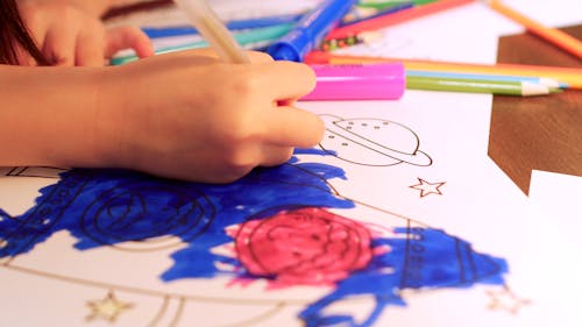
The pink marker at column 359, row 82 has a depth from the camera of 43 centimeters.
